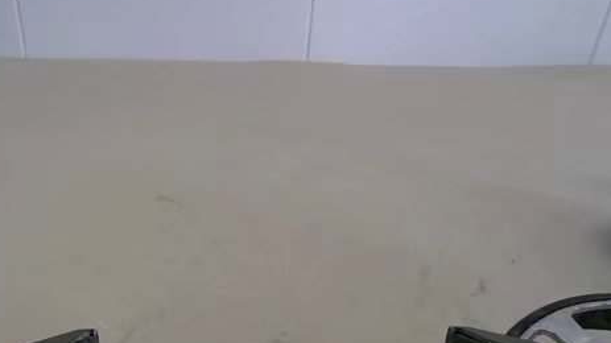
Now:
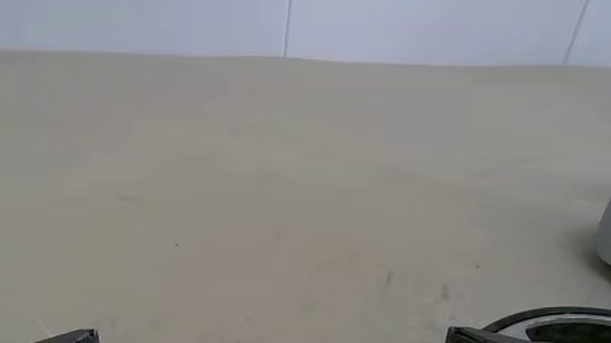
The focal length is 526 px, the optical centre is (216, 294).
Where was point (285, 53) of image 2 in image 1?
[307, 56]
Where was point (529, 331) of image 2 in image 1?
[575, 317]
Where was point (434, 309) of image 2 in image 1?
[472, 301]
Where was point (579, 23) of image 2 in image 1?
[604, 23]
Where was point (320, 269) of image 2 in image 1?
[357, 263]
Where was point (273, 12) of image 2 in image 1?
[296, 16]
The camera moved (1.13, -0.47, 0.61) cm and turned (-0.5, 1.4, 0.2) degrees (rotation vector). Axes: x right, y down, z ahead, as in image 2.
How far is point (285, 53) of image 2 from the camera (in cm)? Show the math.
Match in image 1: (307, 56)
Lens distortion: small
Without the rotation = (307, 56) rotated by (0.5, -1.4, -0.2) degrees = (293, 51)
Parallax in x = 293 - 285 = 8 px, too small to triangulate
Depth: about 63.8 cm
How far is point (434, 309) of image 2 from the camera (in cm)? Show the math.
Match in image 1: (472, 301)
Lens distortion: small
Without the rotation = (472, 301) rotated by (0.5, -1.4, -0.2) degrees = (456, 295)
Parallax in x = 456 - 434 = 22 px
Pixels from centre = 456 - 216 = 240 px
Depth = (focal length * move right - pixels from centre * move ahead) / parallax = (526 * 1.13 - 240 * 0.61) / 22 = (594.38 - 146.4) / 22 = 447.98 / 22 = 20.4 cm
